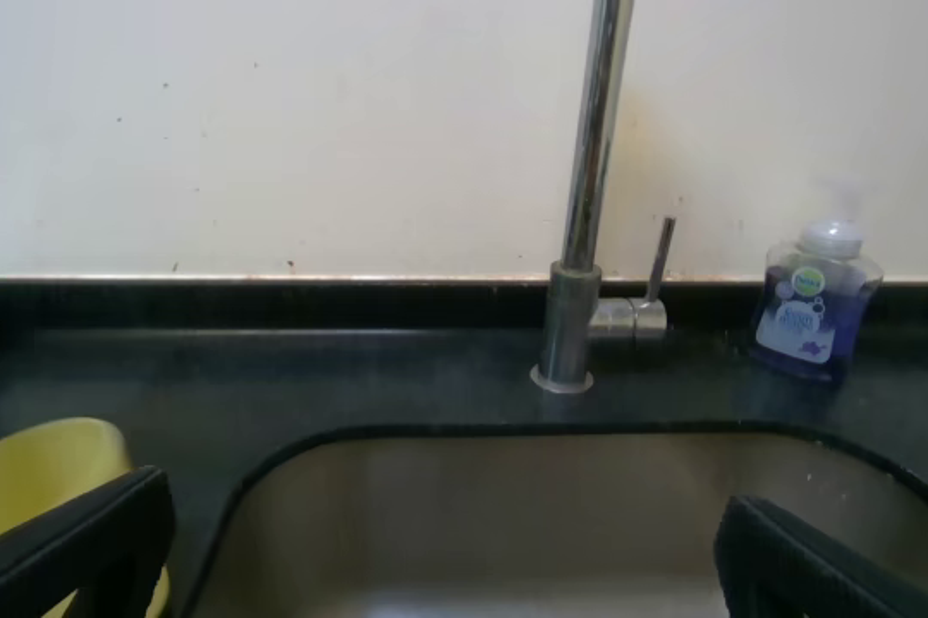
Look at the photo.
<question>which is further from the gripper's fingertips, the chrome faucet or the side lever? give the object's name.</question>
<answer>The side lever.</answer>
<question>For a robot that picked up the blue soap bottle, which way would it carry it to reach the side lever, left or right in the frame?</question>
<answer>Left.</answer>
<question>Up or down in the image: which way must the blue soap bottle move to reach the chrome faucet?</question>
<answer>Up.</answer>
